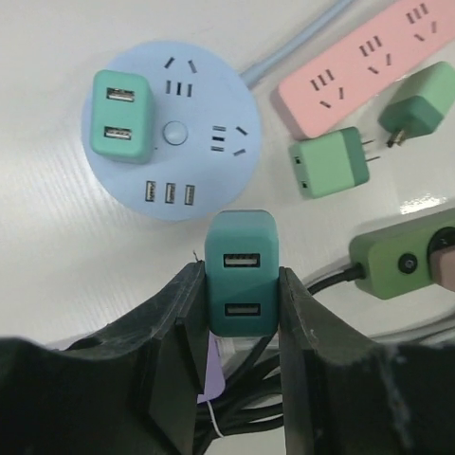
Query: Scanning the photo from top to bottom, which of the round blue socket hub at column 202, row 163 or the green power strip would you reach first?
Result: the round blue socket hub
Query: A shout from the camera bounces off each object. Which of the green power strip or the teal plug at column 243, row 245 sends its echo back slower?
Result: the green power strip
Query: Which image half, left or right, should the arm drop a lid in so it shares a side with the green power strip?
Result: right
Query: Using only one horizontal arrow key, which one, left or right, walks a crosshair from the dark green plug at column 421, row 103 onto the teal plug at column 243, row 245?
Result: left
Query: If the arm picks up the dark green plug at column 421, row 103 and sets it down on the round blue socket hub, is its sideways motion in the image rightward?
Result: no
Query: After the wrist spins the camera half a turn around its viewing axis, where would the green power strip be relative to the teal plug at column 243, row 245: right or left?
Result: left
